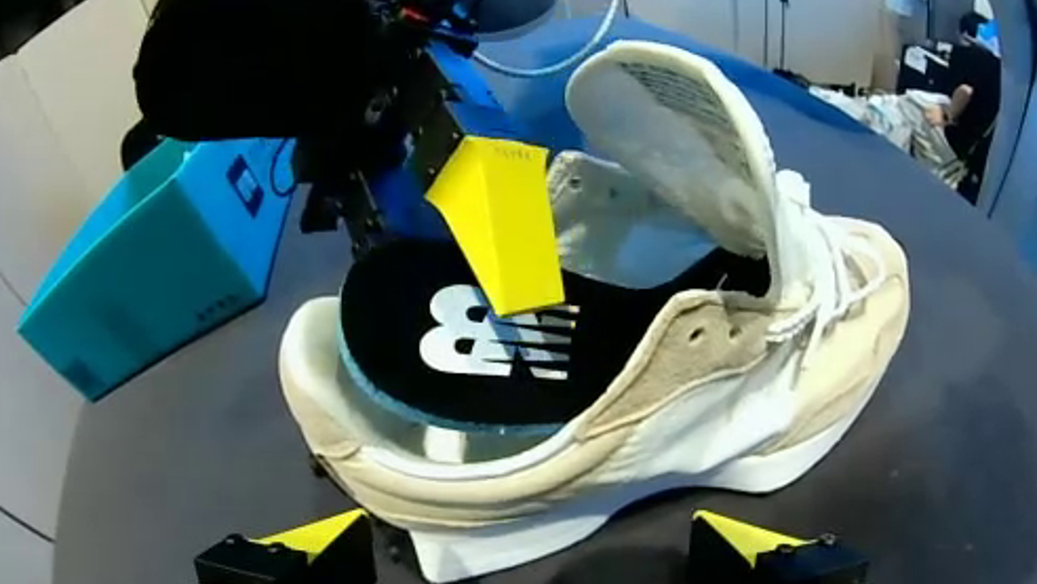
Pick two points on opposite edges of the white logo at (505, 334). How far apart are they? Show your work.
Actual size ≈ 3.6 cm
Endpoints: (439, 326), (567, 343)
Size in the image = √((567 − 439)² + (343 − 326)²) = 129 px
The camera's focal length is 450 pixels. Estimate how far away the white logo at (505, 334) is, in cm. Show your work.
Depth = focal length × actual size / size in the image = 450 × 3.6 / 129 = 12.6 cm
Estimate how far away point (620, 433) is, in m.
0.112
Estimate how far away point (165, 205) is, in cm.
23.7
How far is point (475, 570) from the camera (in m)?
0.170
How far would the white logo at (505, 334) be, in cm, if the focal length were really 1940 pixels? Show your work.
Depth = focal length × actual size / size in the image = 1940 × 3.6 / 129 = 54.1 cm
